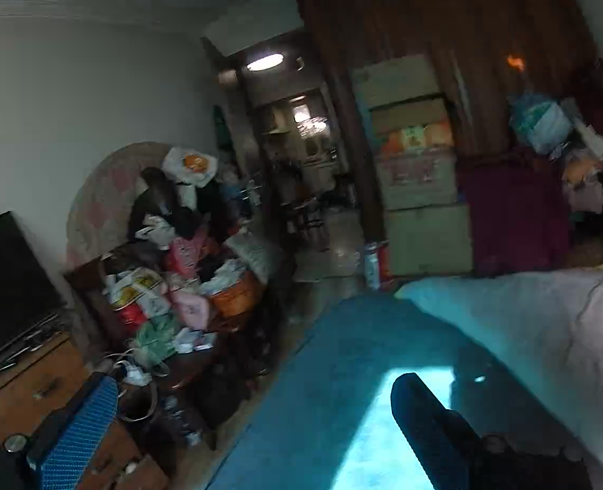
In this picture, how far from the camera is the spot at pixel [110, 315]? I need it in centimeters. Approx. 124.9 centimeters
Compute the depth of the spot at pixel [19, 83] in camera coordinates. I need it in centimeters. Approx. 98.0 centimeters
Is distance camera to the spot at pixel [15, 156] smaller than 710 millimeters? No
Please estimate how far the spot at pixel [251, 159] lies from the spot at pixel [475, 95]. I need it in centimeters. Approx. 193.2 centimeters
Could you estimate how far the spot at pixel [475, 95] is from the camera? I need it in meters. Approx. 1.394 meters
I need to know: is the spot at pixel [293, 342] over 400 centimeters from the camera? No
